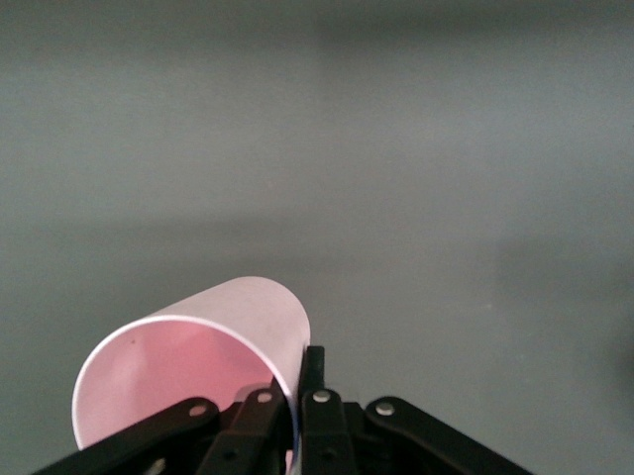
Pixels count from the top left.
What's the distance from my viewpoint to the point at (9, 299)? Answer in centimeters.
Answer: About 50.5 cm from the camera.
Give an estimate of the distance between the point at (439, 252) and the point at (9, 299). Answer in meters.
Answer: roughly 0.562 m
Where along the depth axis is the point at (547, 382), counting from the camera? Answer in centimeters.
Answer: Depth: 49.7 cm.
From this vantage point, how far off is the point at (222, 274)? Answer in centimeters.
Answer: Around 48.0 cm.
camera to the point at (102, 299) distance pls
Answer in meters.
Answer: Somewhere near 0.498 m.
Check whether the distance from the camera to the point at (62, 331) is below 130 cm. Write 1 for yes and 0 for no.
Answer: 1
